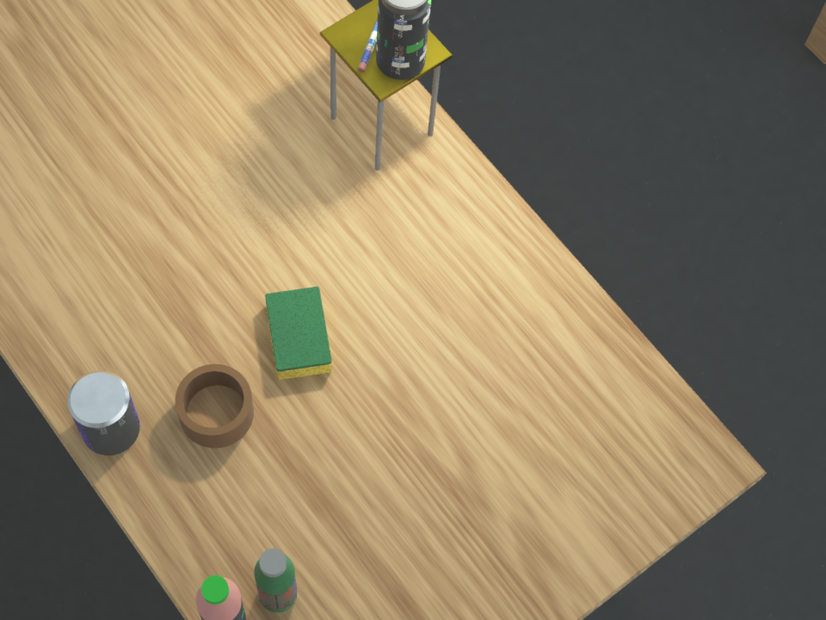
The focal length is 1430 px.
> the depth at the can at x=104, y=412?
About 5.6 ft.
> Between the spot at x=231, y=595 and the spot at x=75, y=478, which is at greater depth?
The spot at x=75, y=478.
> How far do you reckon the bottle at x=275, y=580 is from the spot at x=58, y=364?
About 1.5 ft.
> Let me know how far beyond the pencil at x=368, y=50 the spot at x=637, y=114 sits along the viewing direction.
About 4.0 ft.
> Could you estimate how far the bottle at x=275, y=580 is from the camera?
About 5.3 ft.
